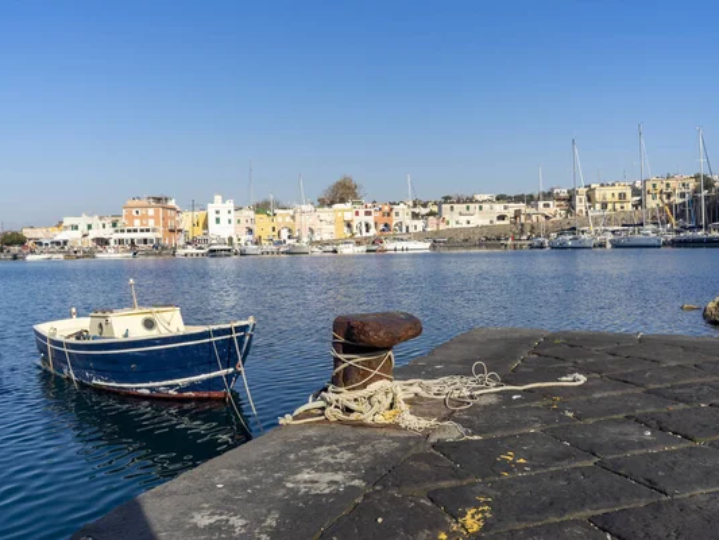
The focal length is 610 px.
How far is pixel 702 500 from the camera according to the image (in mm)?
3527

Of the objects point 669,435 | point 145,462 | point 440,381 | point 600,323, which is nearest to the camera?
point 669,435

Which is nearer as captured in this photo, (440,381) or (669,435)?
(669,435)

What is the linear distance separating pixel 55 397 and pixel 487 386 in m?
12.2

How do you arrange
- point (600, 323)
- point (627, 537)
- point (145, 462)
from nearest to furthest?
1. point (627, 537)
2. point (145, 462)
3. point (600, 323)

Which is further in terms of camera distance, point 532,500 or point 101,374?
point 101,374

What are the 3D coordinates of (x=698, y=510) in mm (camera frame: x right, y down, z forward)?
(1891, 1346, 3386)

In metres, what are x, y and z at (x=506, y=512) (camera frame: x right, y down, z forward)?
(0.83, 1.36, 3.41)

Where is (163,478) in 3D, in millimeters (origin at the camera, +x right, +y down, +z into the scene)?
(-2962, 3158, 9190)

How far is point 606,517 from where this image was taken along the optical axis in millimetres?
3356

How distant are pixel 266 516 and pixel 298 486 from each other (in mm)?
450

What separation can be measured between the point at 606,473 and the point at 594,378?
283 cm

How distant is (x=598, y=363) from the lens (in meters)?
7.38

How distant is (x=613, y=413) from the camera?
209 inches

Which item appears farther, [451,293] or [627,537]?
[451,293]

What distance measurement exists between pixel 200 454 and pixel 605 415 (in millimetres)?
7303

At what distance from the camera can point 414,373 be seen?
24.0 ft

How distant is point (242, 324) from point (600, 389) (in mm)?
8759

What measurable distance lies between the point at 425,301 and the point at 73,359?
801 inches

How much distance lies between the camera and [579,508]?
11.3 ft

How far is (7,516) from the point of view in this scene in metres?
7.89

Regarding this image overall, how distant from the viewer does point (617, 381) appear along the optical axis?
6473 millimetres

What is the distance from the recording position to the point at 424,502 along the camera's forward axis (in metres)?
3.57
